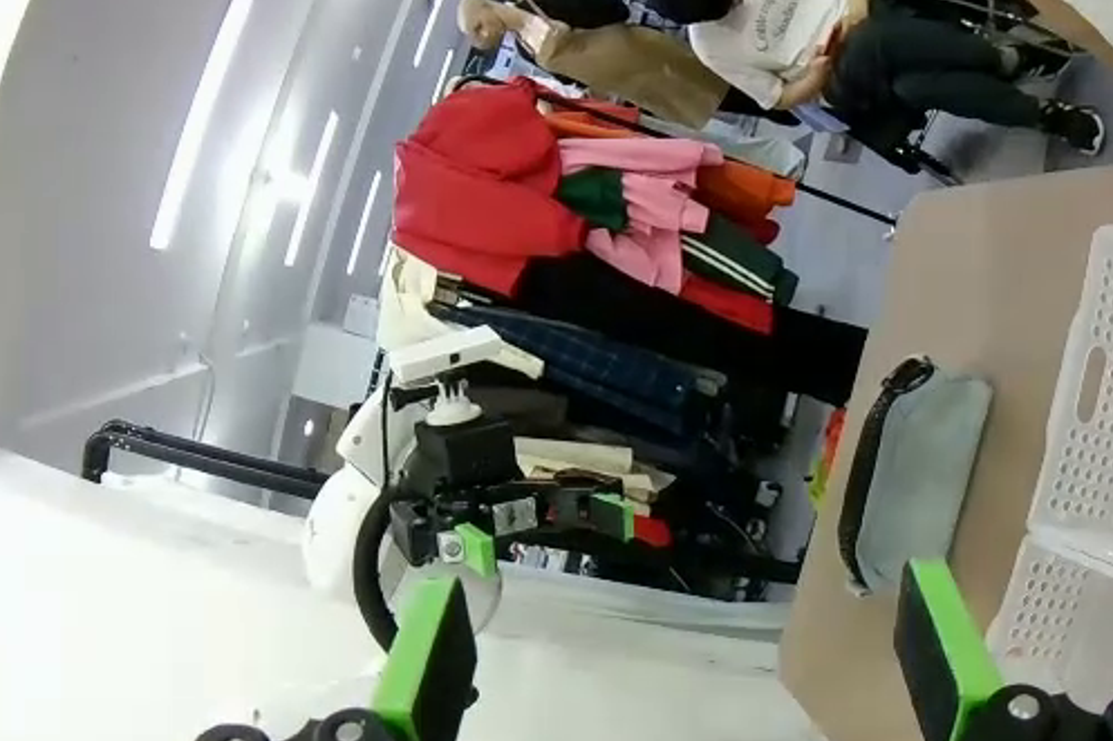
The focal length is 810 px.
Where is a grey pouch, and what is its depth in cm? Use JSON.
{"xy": [910, 469], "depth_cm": 69.5}
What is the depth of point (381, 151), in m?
5.54
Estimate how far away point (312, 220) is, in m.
4.58
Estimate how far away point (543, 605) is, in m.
1.96
